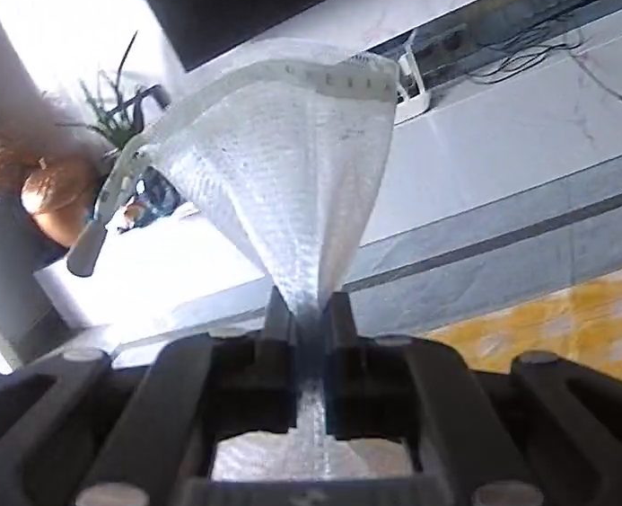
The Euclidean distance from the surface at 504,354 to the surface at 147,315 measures 1.95 metres.
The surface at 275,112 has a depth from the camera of 0.13 metres.
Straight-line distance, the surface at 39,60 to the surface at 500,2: 1.64 metres.
